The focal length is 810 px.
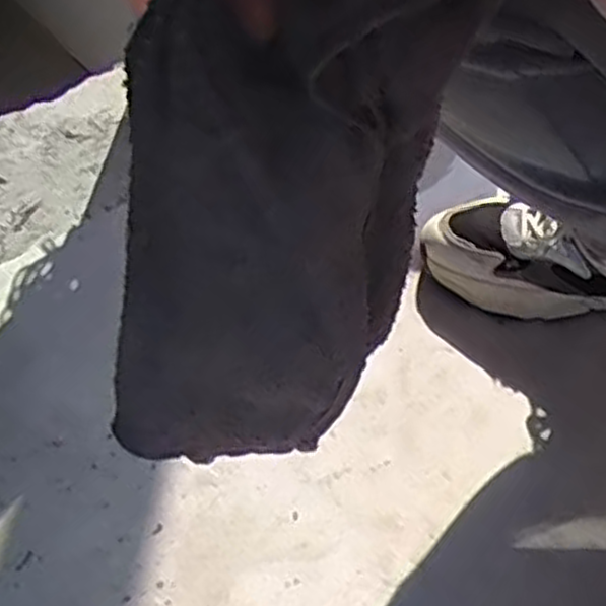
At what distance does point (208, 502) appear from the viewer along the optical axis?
1.783 feet

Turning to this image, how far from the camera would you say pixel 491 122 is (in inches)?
15.73

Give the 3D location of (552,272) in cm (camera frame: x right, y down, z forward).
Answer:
(18.5, -2.2, 59.4)

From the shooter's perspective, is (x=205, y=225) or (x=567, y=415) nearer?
(x=205, y=225)

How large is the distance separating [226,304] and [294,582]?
0.906 ft

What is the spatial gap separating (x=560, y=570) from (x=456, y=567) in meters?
0.07

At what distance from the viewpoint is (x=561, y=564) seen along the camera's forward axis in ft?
1.70

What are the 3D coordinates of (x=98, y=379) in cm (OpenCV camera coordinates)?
(-14.6, 5.4, 59.8)

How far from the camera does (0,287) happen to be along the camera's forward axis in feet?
2.14

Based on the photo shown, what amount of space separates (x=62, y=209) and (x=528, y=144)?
451mm

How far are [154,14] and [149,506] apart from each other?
363mm

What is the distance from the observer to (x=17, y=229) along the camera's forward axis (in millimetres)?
714

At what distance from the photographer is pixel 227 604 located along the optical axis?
1.653ft

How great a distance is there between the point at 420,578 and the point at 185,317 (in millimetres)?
291

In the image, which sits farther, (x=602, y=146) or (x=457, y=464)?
(x=457, y=464)

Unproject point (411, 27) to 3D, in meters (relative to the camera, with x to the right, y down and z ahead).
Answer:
(0.035, -0.089, 0.259)

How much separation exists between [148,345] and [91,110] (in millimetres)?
549

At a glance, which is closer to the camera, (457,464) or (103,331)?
(457,464)

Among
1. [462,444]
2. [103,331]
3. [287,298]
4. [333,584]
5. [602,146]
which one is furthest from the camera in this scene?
[103,331]

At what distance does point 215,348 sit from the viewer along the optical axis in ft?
1.03

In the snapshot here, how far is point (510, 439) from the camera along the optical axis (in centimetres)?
57.3

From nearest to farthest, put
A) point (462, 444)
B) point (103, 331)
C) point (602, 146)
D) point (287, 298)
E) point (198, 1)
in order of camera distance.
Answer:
point (198, 1), point (287, 298), point (602, 146), point (462, 444), point (103, 331)

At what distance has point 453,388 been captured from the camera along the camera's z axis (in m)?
0.60
